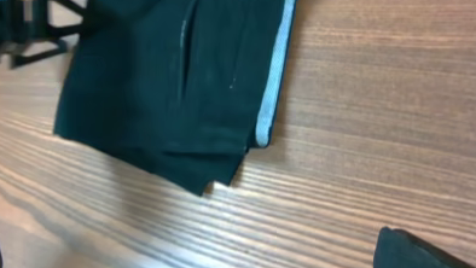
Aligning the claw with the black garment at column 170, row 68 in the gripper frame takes 29 millimetres left and 72 millimetres down.
